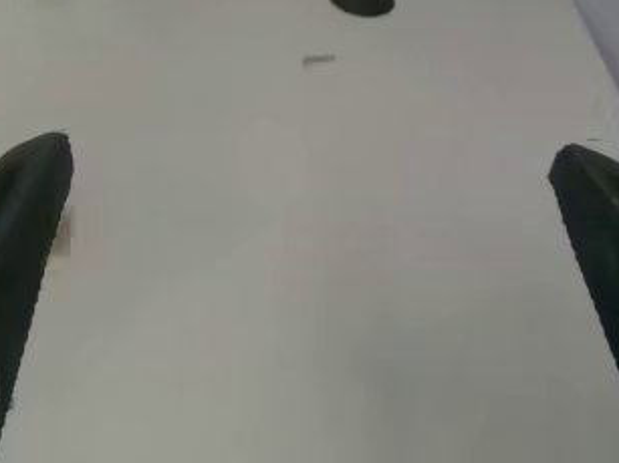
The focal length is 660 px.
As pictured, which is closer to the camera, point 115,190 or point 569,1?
point 115,190

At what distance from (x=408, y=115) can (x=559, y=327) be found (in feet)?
0.598

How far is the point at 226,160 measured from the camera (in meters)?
0.426

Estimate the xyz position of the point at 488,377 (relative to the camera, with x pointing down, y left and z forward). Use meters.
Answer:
(0.075, -0.092, 0.352)

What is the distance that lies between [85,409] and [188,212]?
0.132 meters

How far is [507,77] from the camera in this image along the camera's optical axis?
0.524 meters

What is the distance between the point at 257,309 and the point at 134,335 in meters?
0.067

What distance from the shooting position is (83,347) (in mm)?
329

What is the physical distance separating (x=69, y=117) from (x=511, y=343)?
0.310m

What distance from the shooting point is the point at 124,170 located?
407 millimetres

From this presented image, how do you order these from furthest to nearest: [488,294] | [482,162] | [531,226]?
[482,162] > [531,226] > [488,294]

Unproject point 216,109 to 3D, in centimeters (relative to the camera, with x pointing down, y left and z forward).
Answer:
(-8.6, 6.6, 45.4)

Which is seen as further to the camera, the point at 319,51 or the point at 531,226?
the point at 319,51

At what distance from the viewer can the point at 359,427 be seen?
325 mm

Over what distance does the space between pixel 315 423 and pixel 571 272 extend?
18.7 cm

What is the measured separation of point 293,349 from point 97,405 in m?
0.101

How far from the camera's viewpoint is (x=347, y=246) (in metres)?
0.394

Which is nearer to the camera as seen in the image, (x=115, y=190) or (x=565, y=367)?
(x=565, y=367)

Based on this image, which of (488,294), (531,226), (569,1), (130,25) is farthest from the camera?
(569,1)

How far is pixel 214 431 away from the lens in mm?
312

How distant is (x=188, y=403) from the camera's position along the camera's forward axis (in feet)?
1.044

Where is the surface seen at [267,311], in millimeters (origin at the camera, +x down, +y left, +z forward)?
(43, 24, 358)

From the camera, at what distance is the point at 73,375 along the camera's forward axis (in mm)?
318
